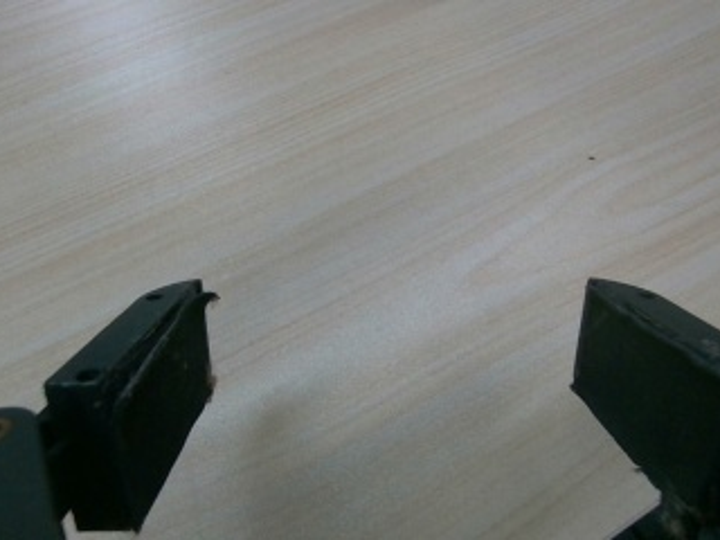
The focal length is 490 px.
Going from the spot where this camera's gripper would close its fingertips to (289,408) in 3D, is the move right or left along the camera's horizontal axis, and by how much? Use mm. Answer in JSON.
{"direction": "left", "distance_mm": 27}

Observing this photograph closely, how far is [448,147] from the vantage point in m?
0.16

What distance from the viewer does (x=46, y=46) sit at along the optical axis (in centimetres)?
19.1

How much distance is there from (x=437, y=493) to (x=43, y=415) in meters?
0.09

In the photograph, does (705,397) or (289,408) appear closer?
(705,397)

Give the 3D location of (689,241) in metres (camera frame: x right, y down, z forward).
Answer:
(0.098, -0.008, 0.145)

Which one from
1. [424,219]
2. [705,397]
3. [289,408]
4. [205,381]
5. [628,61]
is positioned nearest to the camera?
[705,397]

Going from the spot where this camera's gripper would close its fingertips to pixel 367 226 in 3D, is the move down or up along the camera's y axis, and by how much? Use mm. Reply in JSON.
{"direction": "up", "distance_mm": 21}

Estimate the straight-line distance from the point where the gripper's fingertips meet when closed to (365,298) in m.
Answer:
0.03

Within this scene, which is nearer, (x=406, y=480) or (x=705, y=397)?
(x=705, y=397)

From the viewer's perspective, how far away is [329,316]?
137 millimetres

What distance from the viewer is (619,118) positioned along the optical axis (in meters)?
0.17

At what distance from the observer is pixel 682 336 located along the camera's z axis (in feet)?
0.23

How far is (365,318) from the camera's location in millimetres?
136

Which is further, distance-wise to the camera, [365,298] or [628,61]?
[628,61]

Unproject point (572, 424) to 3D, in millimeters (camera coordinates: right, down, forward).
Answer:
(53, 39, 122)

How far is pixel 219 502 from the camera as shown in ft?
0.38

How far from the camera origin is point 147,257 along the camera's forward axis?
0.15 m

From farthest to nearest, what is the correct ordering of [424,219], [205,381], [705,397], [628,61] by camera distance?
[628,61], [424,219], [205,381], [705,397]

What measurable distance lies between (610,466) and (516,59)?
141mm

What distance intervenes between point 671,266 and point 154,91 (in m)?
0.18

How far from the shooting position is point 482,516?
0.11m

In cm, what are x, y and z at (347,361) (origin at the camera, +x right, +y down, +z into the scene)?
(-0.3, 2.4, 13.1)

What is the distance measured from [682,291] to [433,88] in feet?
0.34

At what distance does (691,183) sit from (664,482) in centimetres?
11.6

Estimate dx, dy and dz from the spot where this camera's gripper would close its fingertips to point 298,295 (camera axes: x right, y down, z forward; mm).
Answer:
(-26, 0, 26)

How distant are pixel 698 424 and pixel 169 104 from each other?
177 mm
